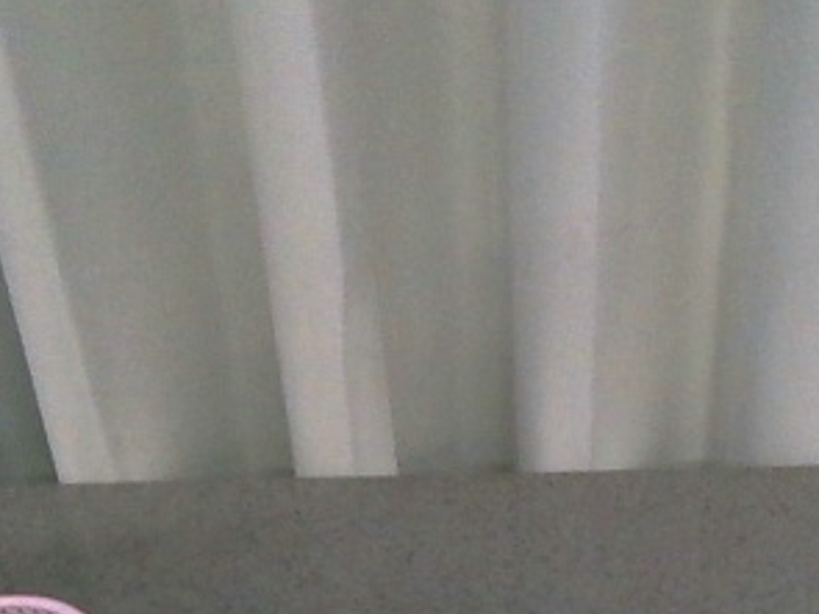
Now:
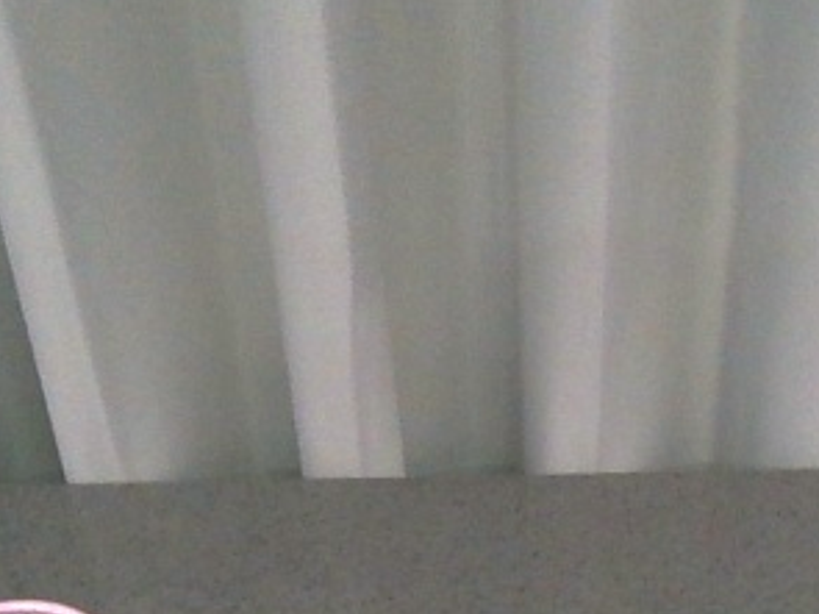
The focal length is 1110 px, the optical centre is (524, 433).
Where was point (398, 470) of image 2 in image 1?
[390, 469]
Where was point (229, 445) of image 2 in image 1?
[222, 445]
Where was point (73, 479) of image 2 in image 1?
[66, 479]
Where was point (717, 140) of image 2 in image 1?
[708, 137]
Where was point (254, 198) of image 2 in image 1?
[245, 198]
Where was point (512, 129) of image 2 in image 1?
[502, 127]
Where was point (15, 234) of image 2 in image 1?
[6, 235]
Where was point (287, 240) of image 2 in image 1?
[278, 239]
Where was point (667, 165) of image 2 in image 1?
[658, 162]
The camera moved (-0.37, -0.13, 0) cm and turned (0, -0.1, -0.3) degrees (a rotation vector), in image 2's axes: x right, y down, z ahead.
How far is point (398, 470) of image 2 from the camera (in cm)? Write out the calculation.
Same point in image 1: (390, 469)
Lens distortion: small
Without the rotation = (390, 469) rotated by (0, 0.1, 0.3) degrees = (392, 468)
Disparity in x = 392 - 398 = -6 px, too small to triangulate
Depth by eye ~ 68.3 cm
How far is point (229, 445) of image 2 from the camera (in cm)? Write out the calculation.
Same point in image 1: (222, 445)
Lens distortion: small
Without the rotation = (222, 445) rotated by (0, 0.1, 0.3) degrees = (224, 443)
Disparity in x = 224 - 229 = -5 px, too small to triangulate
Depth by eye ~ 71.8 cm
